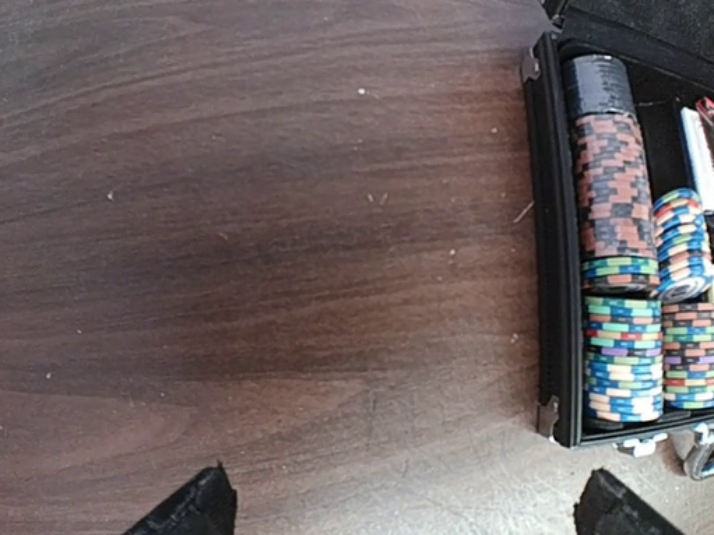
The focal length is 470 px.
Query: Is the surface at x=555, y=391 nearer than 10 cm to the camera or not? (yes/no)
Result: No
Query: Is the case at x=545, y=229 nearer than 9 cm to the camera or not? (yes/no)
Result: No
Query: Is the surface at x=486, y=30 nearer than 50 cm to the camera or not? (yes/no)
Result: Yes
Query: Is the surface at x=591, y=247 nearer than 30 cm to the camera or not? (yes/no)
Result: Yes
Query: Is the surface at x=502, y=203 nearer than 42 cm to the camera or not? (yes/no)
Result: Yes
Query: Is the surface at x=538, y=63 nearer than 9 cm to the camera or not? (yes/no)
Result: No
